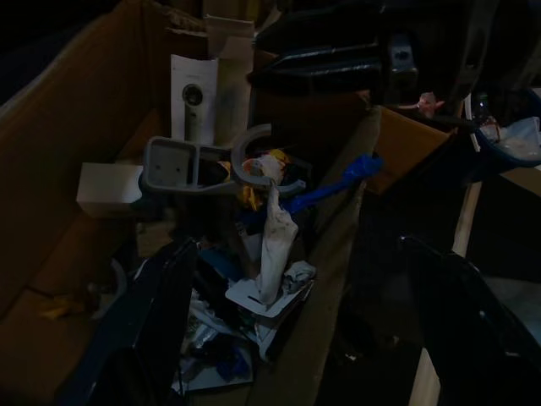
Please determine how far apart point (88, 190) and point (349, 206) are. (in centimetres) No need to be exact. Reply in plain English.
Best guess: 25 cm.
How far does point (101, 30) lie from the point of view of this shot (centimetres)? No need to be exact. Reply in plain English.
32 cm from the camera.
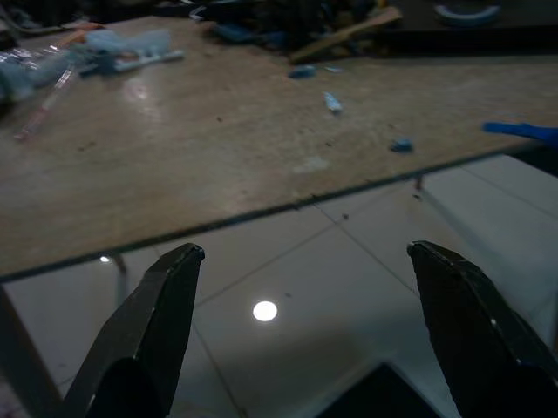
Please determine how far apart point (223, 97) and point (505, 93) are. (in centimetres) No need to be exact. Reply in plain English.
Best guess: 29 cm.
How far does point (466, 116) lie from the point of view of this shot (centimetres)? No need to be exact. Reply in plain English.
32 cm from the camera.
